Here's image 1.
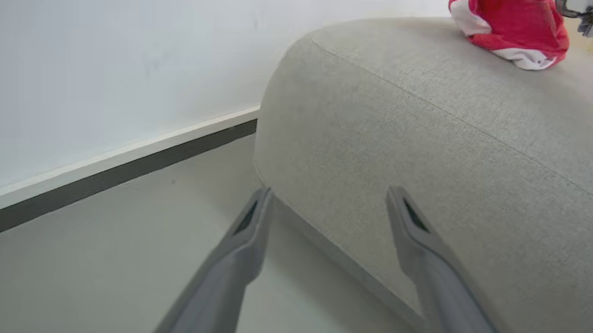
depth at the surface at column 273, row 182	422 mm.
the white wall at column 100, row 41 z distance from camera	393 mm.
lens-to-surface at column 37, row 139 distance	401 mm.
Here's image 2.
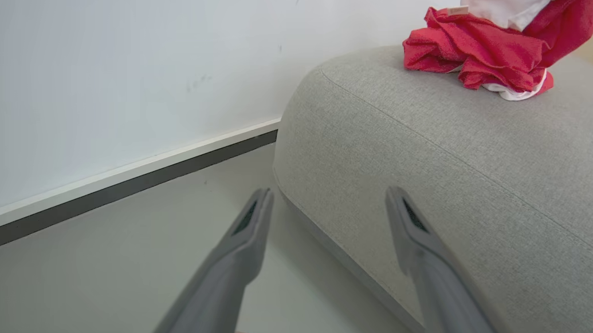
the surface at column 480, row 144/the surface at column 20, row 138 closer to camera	The surface at column 480, row 144.
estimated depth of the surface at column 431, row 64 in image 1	293 mm.
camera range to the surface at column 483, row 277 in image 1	249 mm.
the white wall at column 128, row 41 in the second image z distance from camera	436 mm.
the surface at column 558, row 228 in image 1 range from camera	206 mm.
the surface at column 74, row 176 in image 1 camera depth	454 mm.
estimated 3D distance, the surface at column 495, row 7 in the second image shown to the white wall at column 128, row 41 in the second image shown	510 mm.
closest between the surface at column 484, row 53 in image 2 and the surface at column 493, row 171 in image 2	The surface at column 493, row 171 in image 2.
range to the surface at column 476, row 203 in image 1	238 mm.
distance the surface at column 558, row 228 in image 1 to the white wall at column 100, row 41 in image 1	559 mm.
